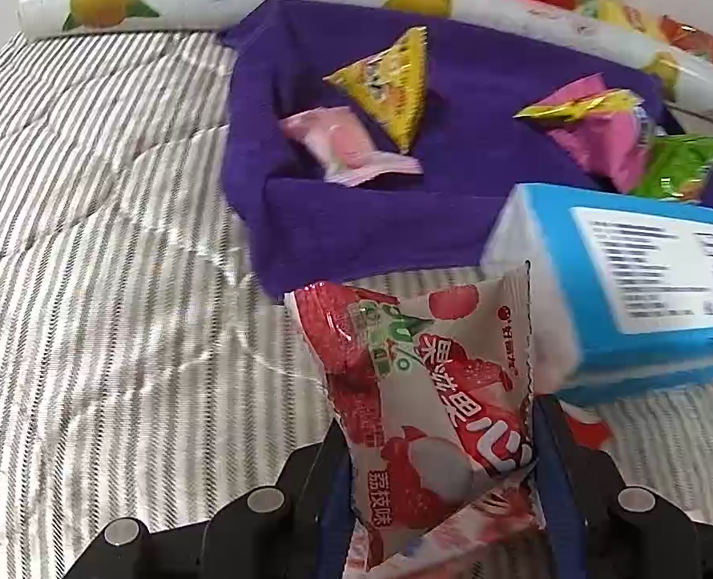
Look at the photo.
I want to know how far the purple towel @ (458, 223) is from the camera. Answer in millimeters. 224 millimeters
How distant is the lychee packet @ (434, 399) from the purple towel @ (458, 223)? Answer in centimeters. 13.7 centimeters
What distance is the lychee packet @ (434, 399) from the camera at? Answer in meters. 0.103 meters
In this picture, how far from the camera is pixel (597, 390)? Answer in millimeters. 189 millimeters
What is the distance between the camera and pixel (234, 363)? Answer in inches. 7.9 inches
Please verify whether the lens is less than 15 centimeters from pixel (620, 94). No
